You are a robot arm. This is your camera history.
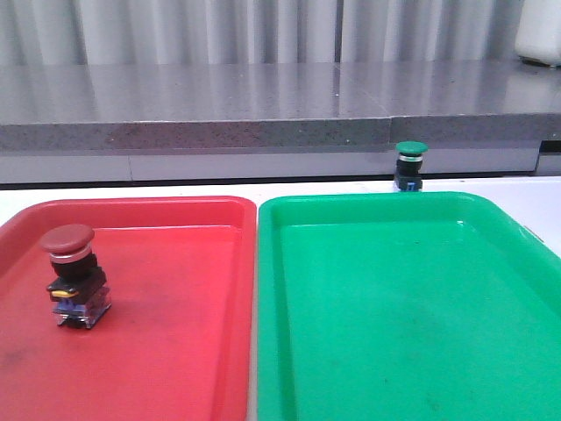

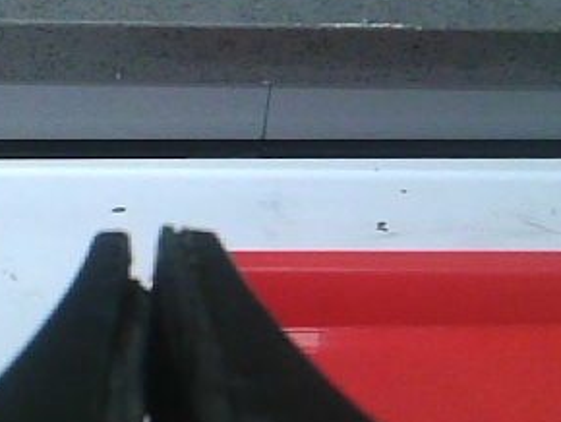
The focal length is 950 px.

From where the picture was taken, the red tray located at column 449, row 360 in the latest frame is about 19 inches away.
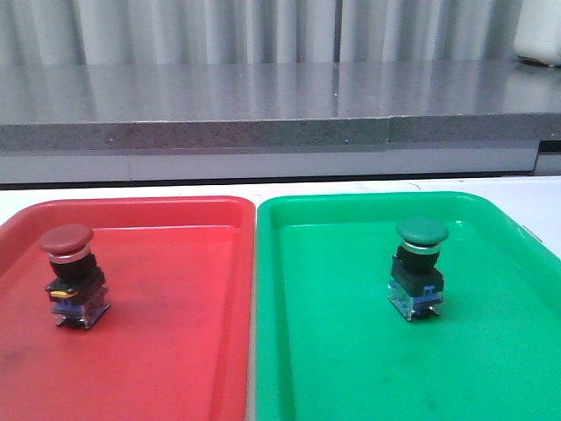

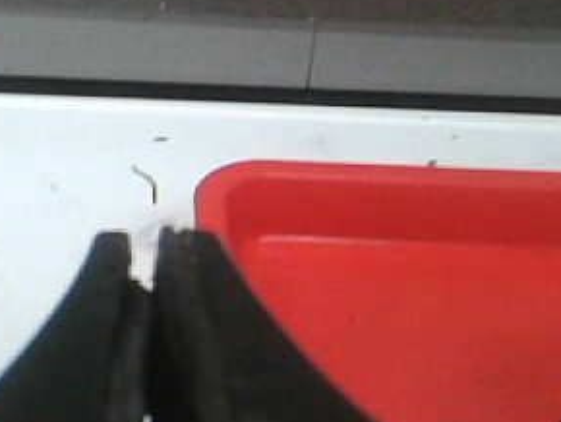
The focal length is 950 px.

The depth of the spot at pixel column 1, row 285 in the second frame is 19 inches.
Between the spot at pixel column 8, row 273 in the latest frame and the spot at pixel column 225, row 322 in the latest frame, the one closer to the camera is the spot at pixel column 225, row 322 in the latest frame.
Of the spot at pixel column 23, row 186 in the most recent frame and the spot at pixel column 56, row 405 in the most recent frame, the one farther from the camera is the spot at pixel column 23, row 186 in the most recent frame.
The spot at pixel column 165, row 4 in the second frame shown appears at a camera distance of 20 inches.
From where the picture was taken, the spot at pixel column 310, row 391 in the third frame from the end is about 3 inches away.
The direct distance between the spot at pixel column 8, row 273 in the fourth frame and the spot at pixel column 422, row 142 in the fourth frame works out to 10 inches.
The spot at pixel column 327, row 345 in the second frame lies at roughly 19 inches from the camera.
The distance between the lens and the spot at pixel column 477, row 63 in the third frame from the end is 22 inches.
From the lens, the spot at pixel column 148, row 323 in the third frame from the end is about 5 inches away.
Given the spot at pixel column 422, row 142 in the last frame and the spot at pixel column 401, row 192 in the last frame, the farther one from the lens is the spot at pixel column 422, row 142 in the last frame.
